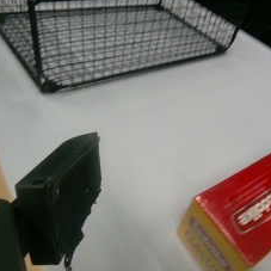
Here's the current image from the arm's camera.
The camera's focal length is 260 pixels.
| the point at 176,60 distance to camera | 38.4 centimeters |
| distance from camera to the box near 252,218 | 15.9 centimeters |
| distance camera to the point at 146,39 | 42.7 centimeters |
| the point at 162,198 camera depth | 22.2 centimeters |
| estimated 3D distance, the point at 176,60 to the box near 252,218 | 28.0 centimeters |
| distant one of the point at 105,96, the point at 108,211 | The point at 105,96 |
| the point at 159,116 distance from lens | 29.9 centimeters |
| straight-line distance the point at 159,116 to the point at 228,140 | 8.4 centimeters |
